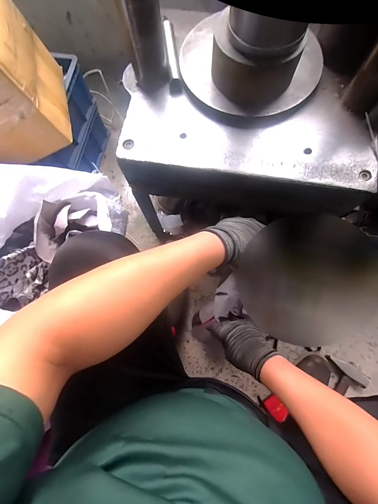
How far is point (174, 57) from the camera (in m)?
0.469
